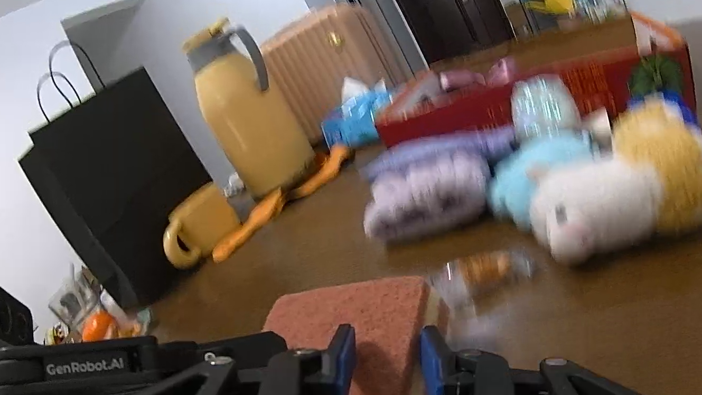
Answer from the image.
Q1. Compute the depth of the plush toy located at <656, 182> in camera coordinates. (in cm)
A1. 16.6 cm

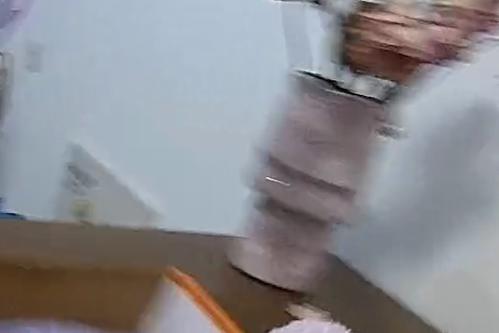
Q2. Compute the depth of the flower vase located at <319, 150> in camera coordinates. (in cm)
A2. 71.8 cm

